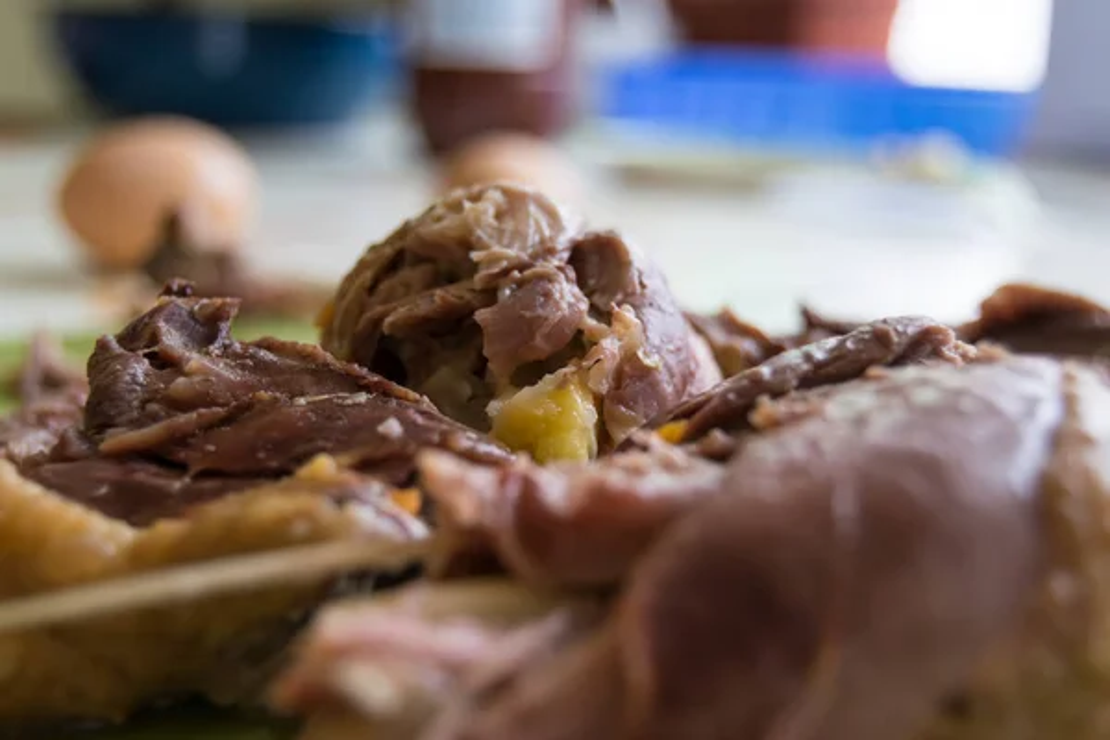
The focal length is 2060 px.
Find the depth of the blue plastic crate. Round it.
Approx. 1.4 meters
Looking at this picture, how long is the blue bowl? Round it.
Approx. 0.2 meters
